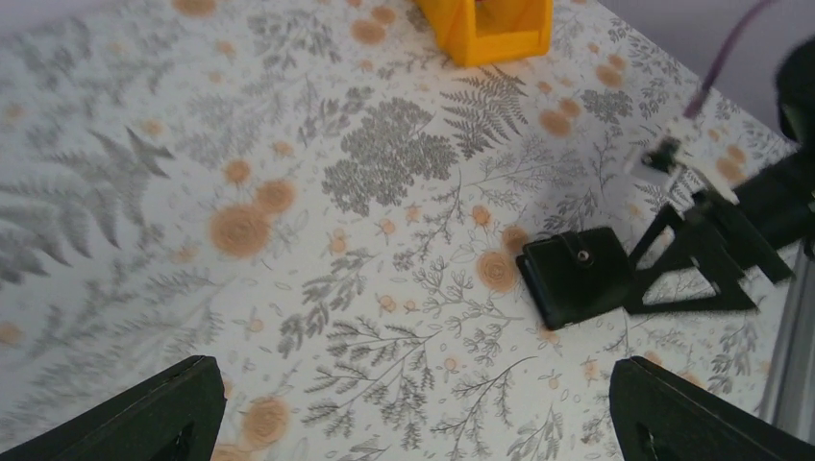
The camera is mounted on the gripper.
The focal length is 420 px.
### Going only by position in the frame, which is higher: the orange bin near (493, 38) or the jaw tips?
the orange bin near (493, 38)

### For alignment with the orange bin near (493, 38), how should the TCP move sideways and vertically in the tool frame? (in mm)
right 85 mm and up 69 mm

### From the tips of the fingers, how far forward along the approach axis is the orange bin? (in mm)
429 mm

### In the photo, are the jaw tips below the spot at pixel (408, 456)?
no

